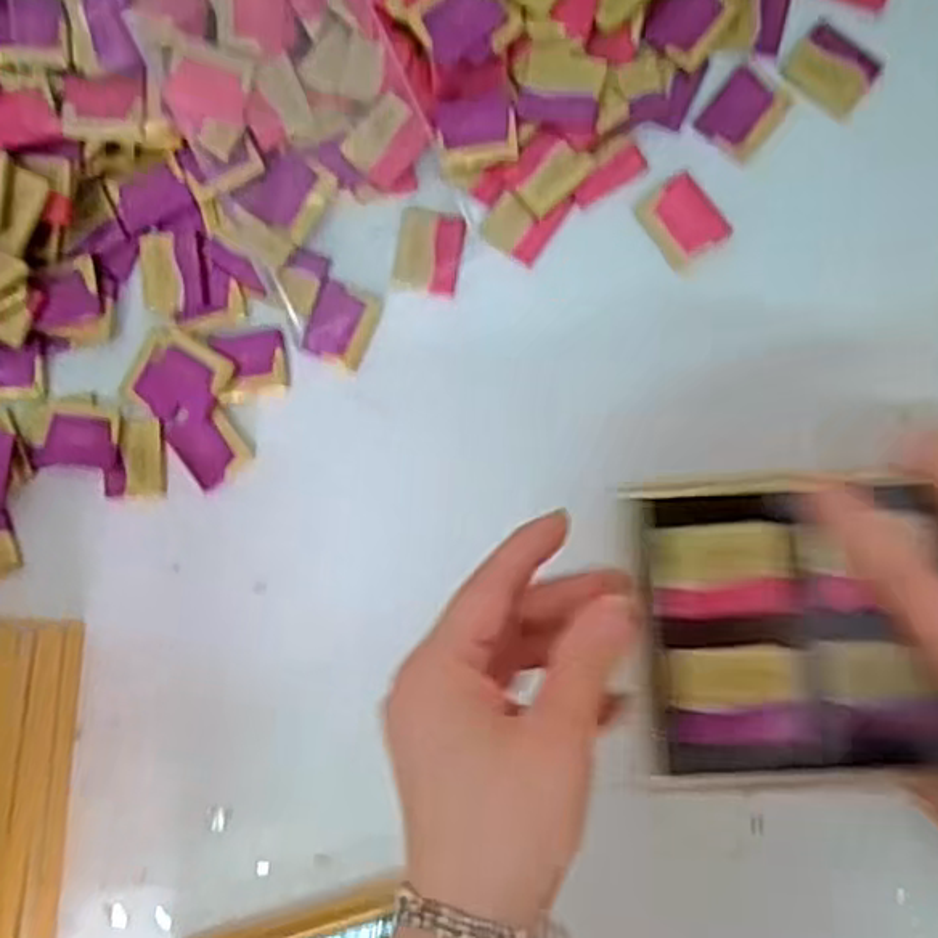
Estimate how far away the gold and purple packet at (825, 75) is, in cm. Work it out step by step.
Edge pixels: (795, 43), (865, 95)
True size ~ 4.2 cm
Size in the image = sqrt((865 - 795)**2 + (95 - 43)**2) = 87 px
Focal length ~ 1000 px
Distance = focal length * true size / size in the image = 1000 * 4.2 / 87 = 48.3 cm
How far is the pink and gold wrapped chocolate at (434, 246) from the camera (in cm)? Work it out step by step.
Edge pixels: (435, 210), (421, 292)
True size ~ 4.1 cm
Size in the image = sqrt((435 - 421)**2 + (292 - 210)**2) = 83 px
Distance = focal length * true size / size in the image = 1000 * 4.1 / 83 = 49.4 cm
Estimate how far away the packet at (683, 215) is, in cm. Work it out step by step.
Edge pixels: (657, 184), (706, 252)
True size ~ 4.0 cm
Size in the image = sqrt((706 - 657)**2 + (252 - 184)**2) = 84 px
Distance = focal length * true size / size in the image = 1000 * 4.0 / 84 = 47.6 cm
